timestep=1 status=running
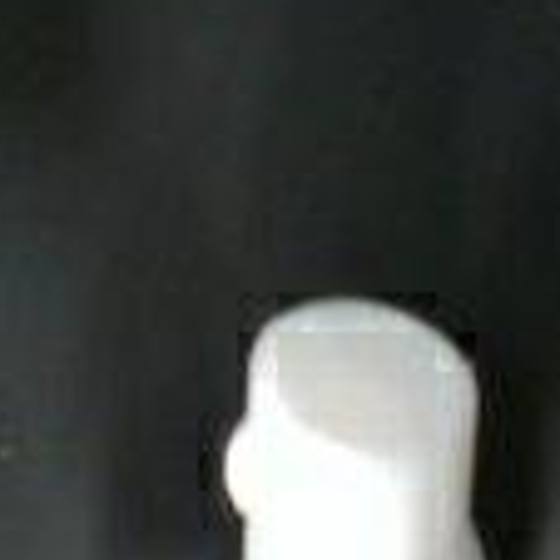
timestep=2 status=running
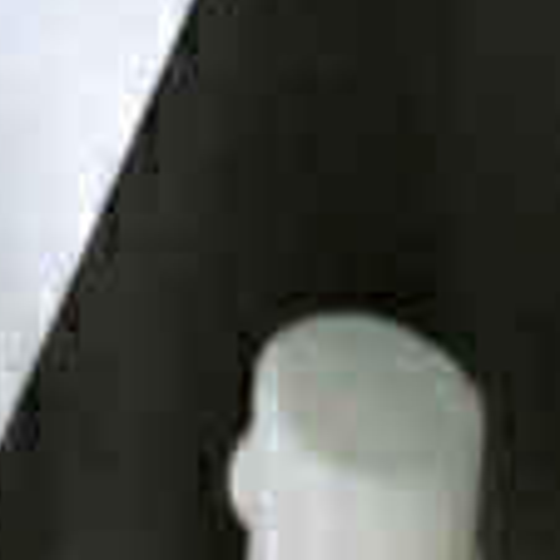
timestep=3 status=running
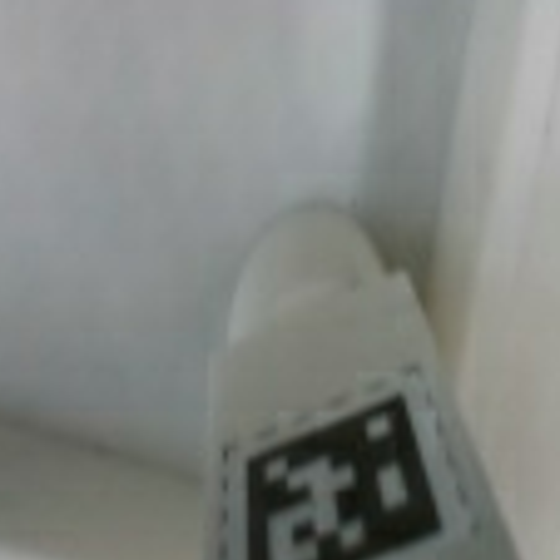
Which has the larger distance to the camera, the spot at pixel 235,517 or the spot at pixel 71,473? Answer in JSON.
{"estimate": "spot at pixel 71,473"}

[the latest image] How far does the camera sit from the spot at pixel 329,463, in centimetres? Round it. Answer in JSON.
{"estimate_cm": 9}

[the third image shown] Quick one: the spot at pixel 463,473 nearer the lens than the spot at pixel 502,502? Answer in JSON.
{"estimate": true}

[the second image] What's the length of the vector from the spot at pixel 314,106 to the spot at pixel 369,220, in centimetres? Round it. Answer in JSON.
{"estimate_cm": 1}

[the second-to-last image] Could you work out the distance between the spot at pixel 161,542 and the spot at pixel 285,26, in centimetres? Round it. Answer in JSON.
{"estimate_cm": 4}

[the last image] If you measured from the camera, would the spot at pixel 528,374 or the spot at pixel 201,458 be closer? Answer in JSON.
{"estimate": "spot at pixel 528,374"}

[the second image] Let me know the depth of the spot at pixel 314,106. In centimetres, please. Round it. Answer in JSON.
{"estimate_cm": 8}

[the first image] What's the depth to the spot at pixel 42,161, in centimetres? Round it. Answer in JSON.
{"estimate_cm": 8}

